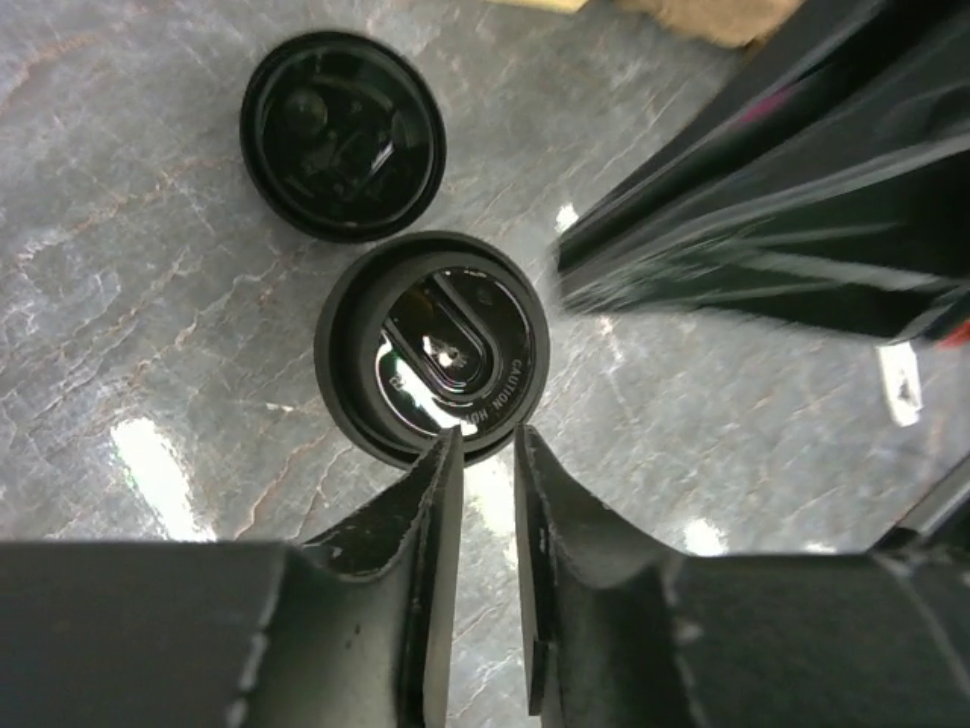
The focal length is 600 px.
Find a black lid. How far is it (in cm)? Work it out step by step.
Location: (341, 128)
Opposite edges: (343, 32), (343, 241)
Size in pixels = 241 − 32 = 209 px
True size ≈ 9.1 cm
Distance from the camera = focal length × true size ÷ size in pixels = 600 × 9.1 ÷ 209 = 26.1 cm
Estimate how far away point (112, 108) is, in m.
0.25
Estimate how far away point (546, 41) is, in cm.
33.1
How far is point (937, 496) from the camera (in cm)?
50.9
